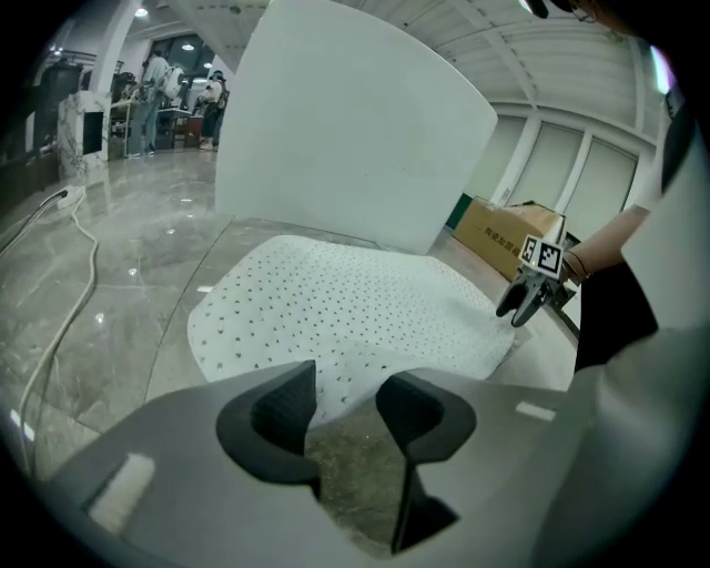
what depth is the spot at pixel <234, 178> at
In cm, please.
Approximately 30.9 cm.
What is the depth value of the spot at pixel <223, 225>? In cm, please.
About 31.1 cm from the camera.
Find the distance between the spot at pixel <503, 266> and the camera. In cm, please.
It's about 108.2 cm away.
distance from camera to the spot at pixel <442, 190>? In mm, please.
About 452 mm.
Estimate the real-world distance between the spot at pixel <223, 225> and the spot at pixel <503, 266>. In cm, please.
Around 169.7 cm.
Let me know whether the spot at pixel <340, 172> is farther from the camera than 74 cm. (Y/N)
N
